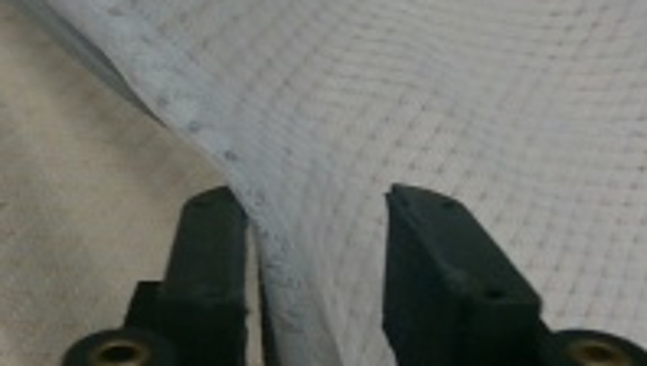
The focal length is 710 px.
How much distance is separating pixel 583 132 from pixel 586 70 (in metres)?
0.024

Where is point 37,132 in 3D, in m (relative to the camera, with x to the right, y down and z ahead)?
(-0.063, -0.011, 0.152)

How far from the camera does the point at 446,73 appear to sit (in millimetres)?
203

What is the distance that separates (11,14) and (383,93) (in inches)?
3.76

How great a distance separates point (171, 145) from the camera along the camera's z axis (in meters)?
0.166

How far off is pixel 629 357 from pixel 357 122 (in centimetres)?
11.6

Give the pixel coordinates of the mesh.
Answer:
(625, 53)

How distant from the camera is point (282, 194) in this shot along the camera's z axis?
0.476ft

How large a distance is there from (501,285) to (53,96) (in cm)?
11.9

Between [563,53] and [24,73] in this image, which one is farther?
[563,53]

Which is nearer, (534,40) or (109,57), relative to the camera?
(109,57)

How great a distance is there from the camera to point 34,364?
0.387 ft

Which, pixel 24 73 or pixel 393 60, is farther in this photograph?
pixel 393 60

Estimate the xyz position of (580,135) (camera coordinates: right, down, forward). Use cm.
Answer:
(7.2, -1.3, 21.0)

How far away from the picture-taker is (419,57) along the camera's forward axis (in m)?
0.202

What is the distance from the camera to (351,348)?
13.7cm

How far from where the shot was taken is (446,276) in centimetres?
8.0

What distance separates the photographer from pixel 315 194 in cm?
16.1
